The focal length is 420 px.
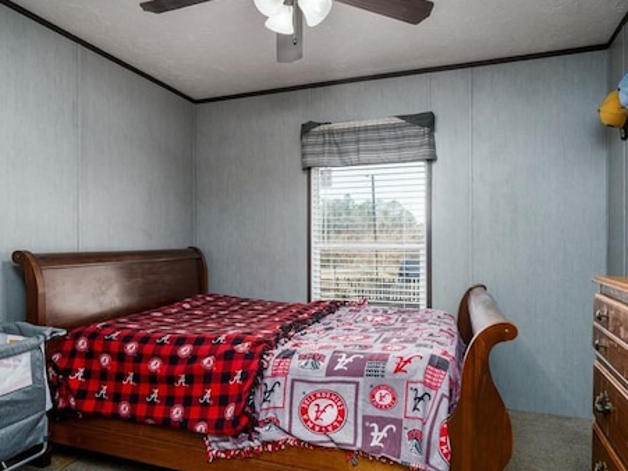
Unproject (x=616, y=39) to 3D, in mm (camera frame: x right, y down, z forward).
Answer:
(2001, -1290, 2859)

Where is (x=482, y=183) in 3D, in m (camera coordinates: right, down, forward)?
(1.29, -0.39, 3.24)

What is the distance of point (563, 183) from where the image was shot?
3065mm

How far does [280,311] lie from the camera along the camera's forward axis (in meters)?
2.98

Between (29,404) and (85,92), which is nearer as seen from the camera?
(29,404)

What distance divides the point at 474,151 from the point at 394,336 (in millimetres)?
1807

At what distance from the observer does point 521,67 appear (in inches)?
126

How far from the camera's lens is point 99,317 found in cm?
270

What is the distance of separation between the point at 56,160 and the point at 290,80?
192 cm

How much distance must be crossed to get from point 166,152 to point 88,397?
227 centimetres

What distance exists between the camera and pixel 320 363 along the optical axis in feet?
5.95

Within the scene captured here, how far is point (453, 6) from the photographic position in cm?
254

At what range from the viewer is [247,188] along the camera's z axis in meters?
3.92

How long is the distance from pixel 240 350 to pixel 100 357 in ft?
2.68

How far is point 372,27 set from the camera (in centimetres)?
278

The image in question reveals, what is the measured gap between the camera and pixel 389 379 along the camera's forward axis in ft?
5.52

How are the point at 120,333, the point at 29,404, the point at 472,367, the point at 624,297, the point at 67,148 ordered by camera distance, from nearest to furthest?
the point at 624,297
the point at 472,367
the point at 29,404
the point at 120,333
the point at 67,148

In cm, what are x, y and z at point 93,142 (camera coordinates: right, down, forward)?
(-157, -66, 302)

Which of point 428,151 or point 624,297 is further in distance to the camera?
point 428,151

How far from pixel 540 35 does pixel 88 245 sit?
340 cm

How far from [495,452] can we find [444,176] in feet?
7.39

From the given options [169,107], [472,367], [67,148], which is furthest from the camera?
[169,107]
